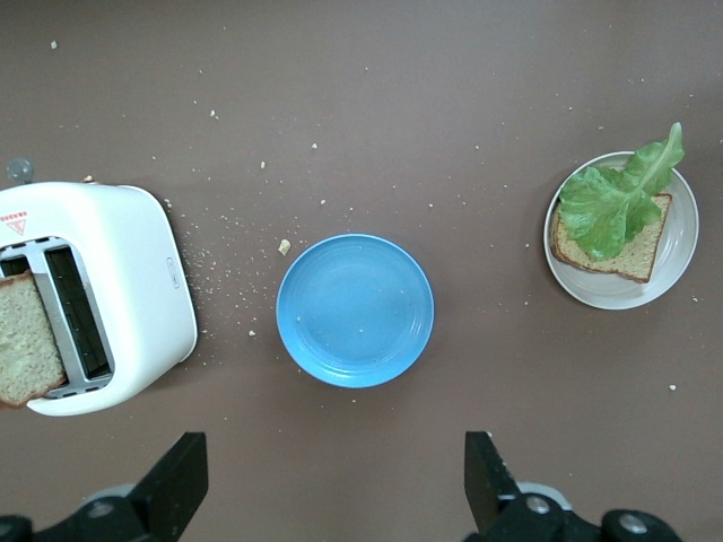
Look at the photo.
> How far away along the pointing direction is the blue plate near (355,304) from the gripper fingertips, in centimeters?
40.3 centimeters
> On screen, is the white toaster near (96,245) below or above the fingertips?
above
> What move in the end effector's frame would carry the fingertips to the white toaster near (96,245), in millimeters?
left: 236 millimeters, up: 69 millimeters, forward: 239 millimeters
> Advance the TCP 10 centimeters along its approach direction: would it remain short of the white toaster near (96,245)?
yep
